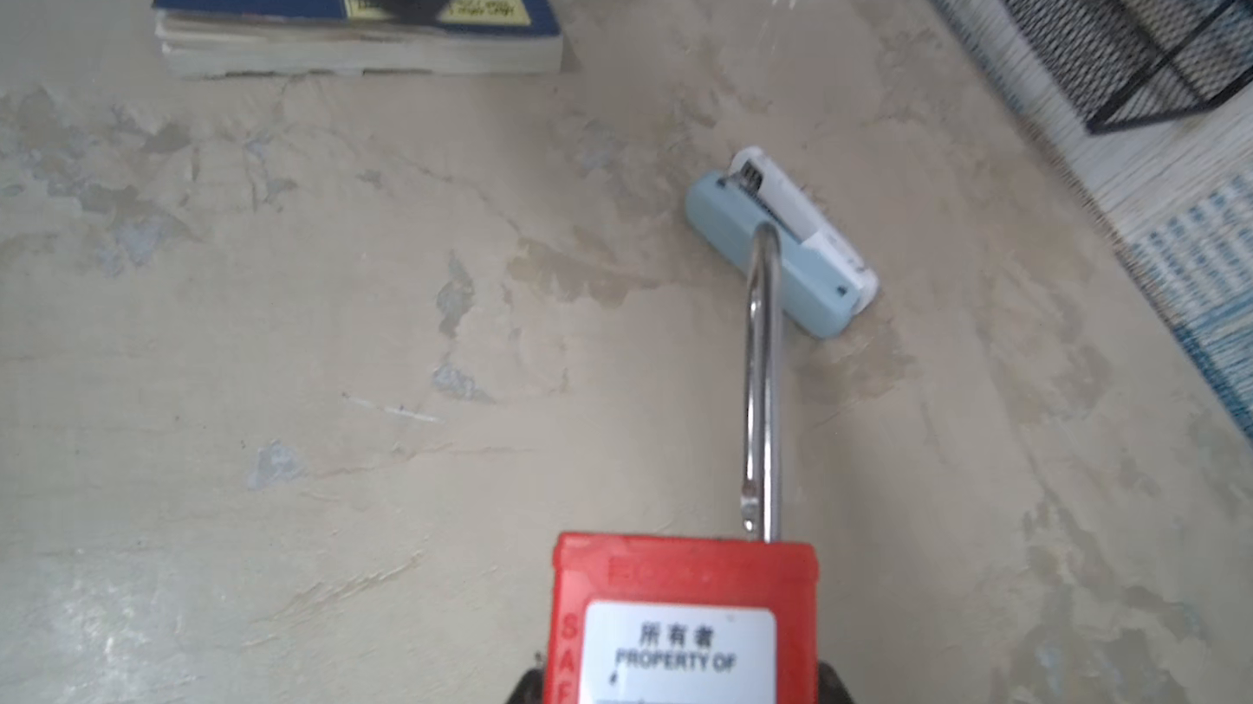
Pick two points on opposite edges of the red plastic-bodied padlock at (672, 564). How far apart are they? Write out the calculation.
Real size ≈ 3.7 cm
Edges: (555, 564), (816, 564)
Size in pixels = 816 − 555 = 261 px
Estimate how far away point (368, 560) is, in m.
0.213
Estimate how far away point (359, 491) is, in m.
0.221
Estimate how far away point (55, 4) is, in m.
0.269
